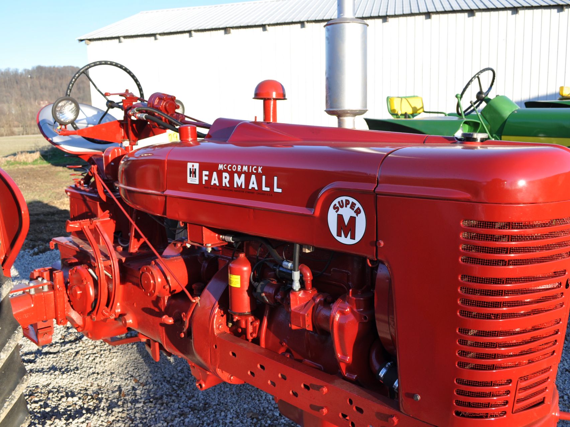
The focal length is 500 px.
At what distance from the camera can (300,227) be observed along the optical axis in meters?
1.73

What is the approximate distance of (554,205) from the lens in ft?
4.49

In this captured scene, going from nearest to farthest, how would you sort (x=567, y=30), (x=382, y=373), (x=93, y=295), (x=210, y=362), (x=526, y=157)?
(x=526, y=157)
(x=382, y=373)
(x=210, y=362)
(x=93, y=295)
(x=567, y=30)

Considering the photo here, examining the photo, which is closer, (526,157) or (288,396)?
(526,157)

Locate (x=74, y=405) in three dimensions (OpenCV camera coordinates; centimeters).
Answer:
(-119, 109, 285)

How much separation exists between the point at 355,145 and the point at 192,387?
1917 millimetres

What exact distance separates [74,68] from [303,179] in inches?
2434

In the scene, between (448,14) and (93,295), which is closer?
(93,295)

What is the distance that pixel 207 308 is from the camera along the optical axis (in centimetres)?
224

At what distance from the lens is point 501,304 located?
1.38 m

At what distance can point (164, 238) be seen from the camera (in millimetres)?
3222

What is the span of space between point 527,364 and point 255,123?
1.45m

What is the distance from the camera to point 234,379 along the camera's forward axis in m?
2.18

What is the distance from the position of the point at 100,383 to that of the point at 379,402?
6.91ft

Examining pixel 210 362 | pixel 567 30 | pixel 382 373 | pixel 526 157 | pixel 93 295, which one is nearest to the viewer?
pixel 526 157

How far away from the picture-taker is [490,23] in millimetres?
10870

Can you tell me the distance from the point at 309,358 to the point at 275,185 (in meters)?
0.72

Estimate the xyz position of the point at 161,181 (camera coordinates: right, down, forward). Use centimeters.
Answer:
(-56, -15, 229)

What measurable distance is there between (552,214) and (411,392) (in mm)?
667

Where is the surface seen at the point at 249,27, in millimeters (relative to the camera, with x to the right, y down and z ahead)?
(-895, -4764, 12824)

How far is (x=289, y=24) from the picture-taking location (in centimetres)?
1244

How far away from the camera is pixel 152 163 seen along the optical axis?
236 cm

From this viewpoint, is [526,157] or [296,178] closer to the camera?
[526,157]
